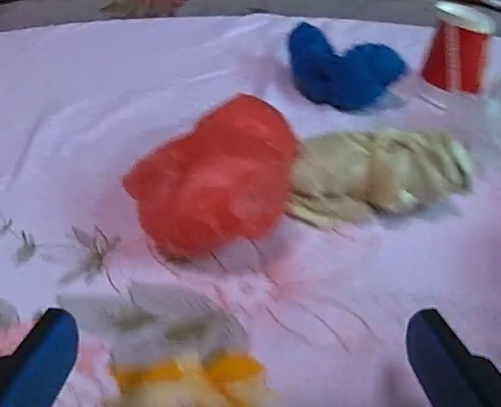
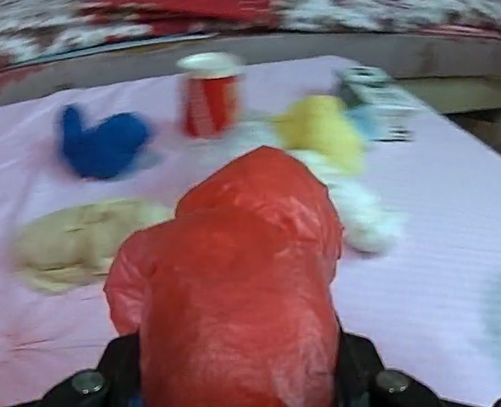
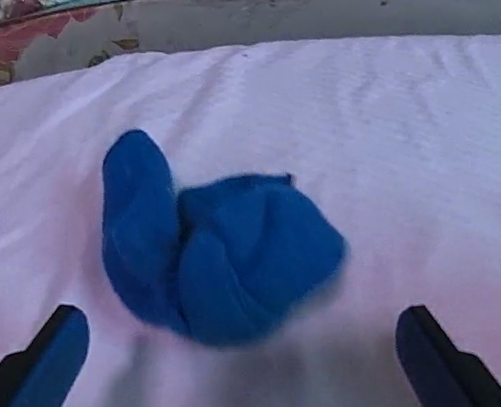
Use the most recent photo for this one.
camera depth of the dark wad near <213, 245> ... 5.1 inches
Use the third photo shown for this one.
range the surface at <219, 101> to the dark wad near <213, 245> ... 6.0 inches
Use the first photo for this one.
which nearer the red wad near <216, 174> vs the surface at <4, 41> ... the red wad near <216, 174>
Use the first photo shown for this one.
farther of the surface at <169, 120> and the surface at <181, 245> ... the surface at <169, 120>
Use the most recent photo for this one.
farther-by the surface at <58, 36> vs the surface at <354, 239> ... 5.6 inches
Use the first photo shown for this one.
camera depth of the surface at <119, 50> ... 15.2 inches
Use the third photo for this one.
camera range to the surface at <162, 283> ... 5.2 inches
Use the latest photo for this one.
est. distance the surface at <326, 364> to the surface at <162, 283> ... 2.7 inches
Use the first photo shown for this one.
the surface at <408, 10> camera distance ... 21.0 inches
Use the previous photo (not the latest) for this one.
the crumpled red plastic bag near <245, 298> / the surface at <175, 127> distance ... 14.3 inches
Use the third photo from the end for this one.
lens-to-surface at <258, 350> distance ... 6.5 inches
